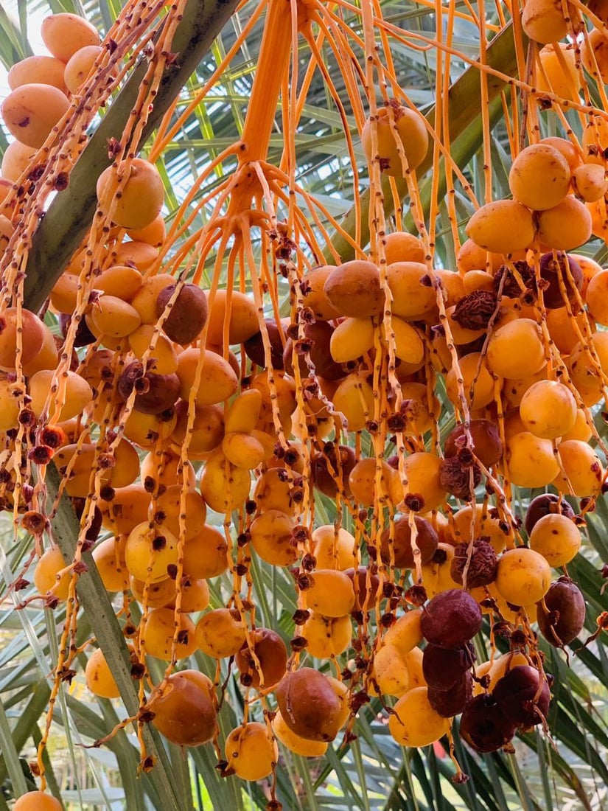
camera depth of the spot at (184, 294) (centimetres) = 68.1
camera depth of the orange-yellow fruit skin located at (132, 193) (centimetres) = 66.1
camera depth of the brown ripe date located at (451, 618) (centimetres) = 60.1
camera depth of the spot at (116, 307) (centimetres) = 68.2
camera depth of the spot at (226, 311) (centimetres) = 74.7
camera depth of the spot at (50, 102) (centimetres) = 76.1
